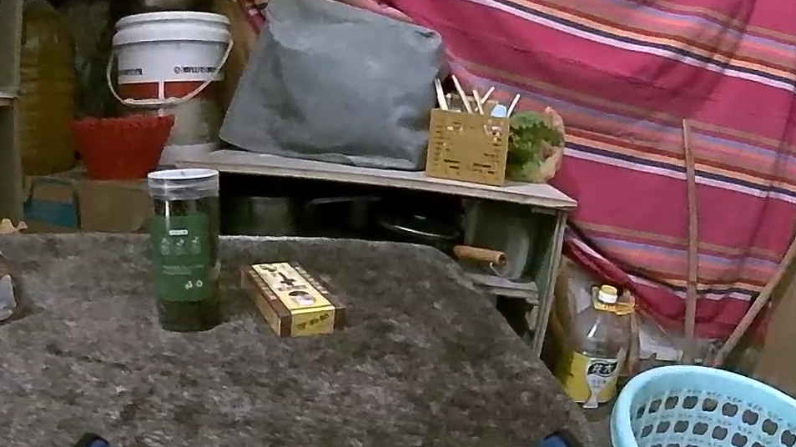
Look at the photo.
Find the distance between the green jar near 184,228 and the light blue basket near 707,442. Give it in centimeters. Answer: 49.7 cm
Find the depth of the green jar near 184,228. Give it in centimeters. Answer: 38.9 cm
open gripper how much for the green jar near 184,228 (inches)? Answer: 2.2 in
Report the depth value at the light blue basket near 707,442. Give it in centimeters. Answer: 35.6 cm
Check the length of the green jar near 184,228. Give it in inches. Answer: 5.2 in
